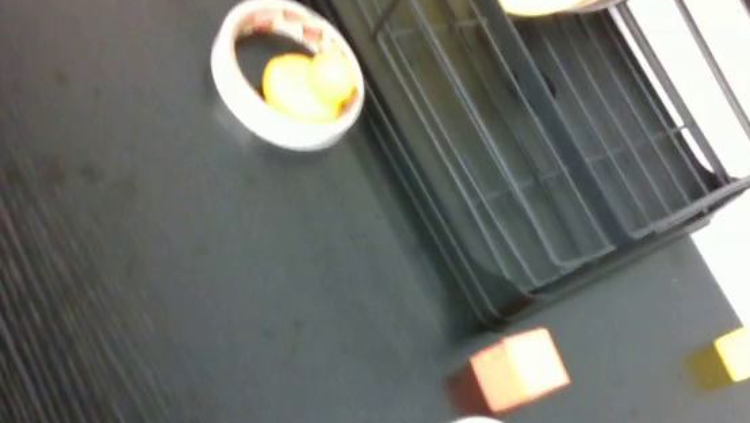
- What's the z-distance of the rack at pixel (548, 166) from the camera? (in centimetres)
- I'd say 61.7cm.
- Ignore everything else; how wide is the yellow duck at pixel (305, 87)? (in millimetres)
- Around 55mm across.
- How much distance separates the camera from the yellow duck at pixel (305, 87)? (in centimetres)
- Maybe 49.4cm.
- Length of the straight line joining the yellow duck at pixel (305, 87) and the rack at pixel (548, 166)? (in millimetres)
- It comes to 206mm.
